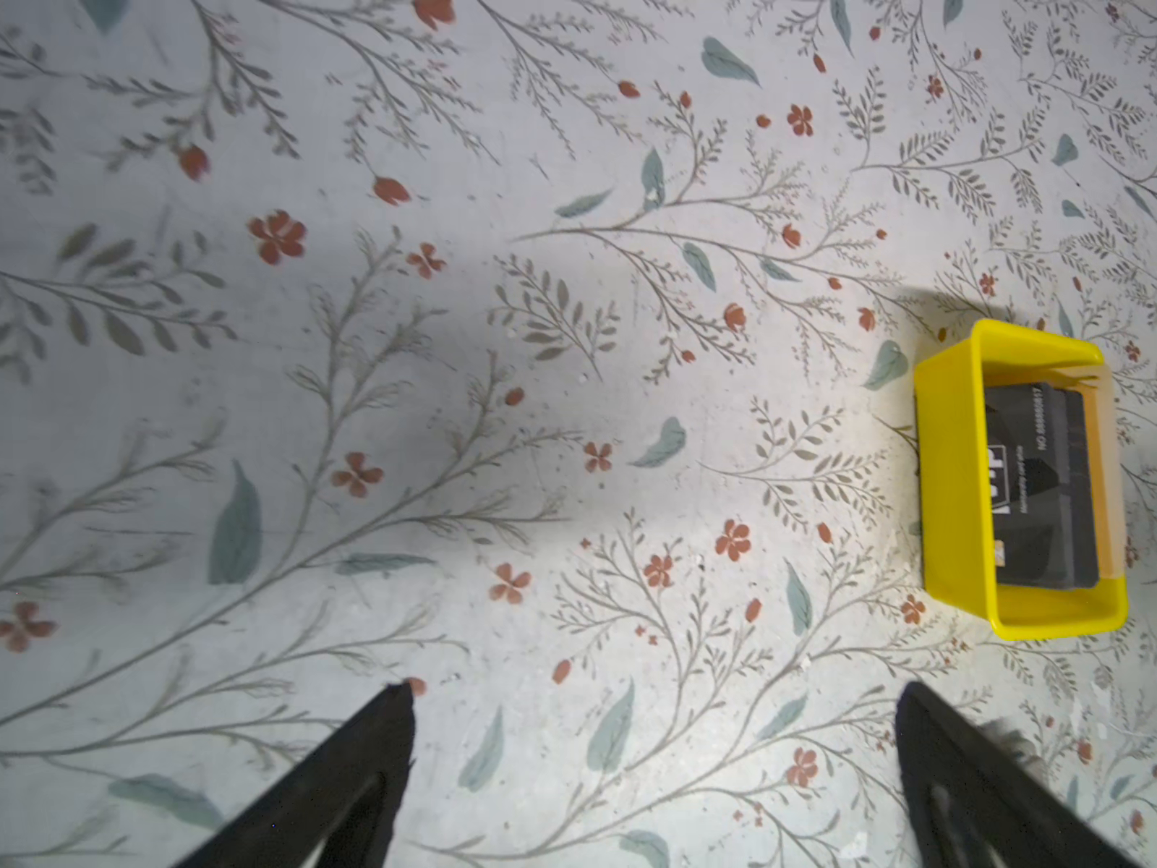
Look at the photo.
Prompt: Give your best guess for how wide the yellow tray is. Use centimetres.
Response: 9.2 cm

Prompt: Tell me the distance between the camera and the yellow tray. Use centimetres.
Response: 24.1 cm

